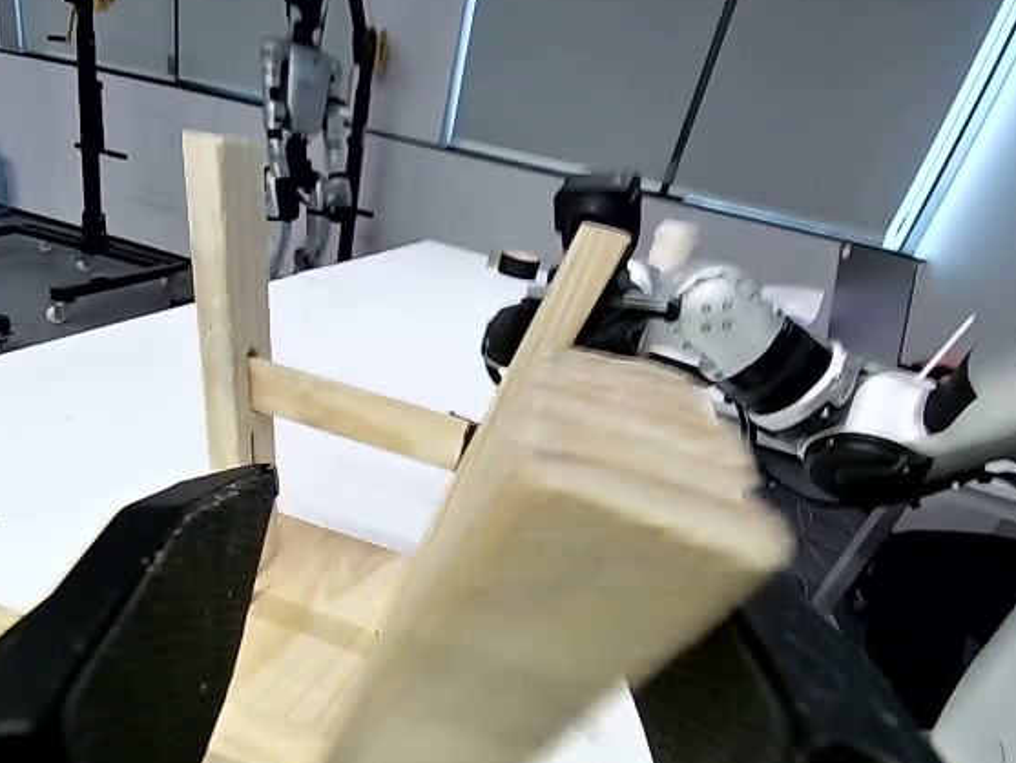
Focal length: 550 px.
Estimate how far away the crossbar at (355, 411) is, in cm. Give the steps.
Physical span ~ 2.5 cm
Endpoints: (348, 438), (362, 389)
Span in the image = sqrt((362 - 348)**2 + (438 - 389)**2) = 51 px
Distance = focal length * physical span / span in the image = 550 * 2.5 / 51 = 27.0 cm
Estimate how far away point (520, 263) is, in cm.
122.2
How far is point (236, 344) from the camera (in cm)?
24.9
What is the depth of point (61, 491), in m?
0.370
